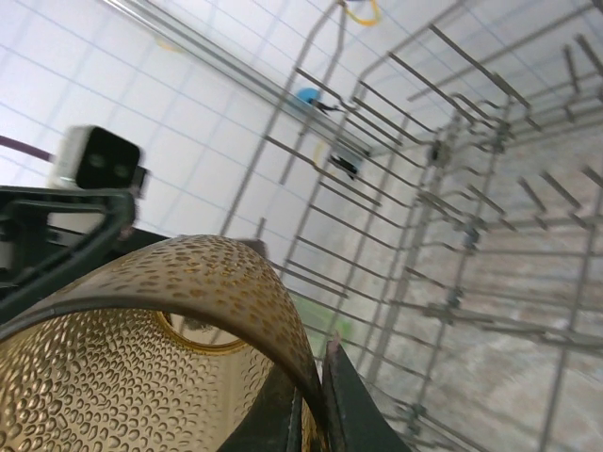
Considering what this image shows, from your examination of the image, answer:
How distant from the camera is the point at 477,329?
352 mm

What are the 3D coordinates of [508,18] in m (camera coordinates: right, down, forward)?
(0.197, -0.202, 0.353)

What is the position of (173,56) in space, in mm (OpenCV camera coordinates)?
(-237, -307, 662)

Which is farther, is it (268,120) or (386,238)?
(268,120)

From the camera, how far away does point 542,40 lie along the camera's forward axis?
14.08 inches

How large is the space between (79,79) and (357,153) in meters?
0.53

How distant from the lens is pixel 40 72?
593mm

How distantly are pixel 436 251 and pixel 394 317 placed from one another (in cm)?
9.6

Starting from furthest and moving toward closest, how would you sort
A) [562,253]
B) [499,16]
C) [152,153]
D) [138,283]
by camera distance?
[152,153] > [499,16] > [562,253] > [138,283]

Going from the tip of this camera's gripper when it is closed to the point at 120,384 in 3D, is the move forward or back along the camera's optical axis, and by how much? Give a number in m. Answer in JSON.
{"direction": "forward", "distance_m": 0.019}

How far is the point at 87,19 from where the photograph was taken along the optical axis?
2.002 feet

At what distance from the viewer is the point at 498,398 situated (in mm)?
304

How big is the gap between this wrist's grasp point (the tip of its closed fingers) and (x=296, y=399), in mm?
26

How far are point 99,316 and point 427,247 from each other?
41.5cm

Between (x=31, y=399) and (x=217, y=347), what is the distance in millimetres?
55

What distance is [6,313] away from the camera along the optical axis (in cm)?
14.5

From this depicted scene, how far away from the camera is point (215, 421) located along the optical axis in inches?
4.77

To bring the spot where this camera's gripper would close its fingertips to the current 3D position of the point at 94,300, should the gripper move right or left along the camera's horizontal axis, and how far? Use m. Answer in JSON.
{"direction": "left", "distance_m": 0.040}

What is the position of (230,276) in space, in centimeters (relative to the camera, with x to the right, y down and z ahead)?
(-1.9, 1.2, 9.2)

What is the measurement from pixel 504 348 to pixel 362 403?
314 millimetres

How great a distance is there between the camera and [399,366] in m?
0.40

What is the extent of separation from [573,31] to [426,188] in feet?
0.78

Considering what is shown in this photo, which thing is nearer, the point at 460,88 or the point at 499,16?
the point at 499,16

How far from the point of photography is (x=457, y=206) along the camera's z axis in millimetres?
451

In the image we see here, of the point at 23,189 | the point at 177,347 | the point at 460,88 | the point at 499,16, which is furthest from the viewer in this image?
the point at 460,88

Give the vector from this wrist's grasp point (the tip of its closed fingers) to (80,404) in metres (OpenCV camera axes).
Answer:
(-0.067, 0.016, 0.010)

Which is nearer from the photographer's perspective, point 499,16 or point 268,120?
point 499,16
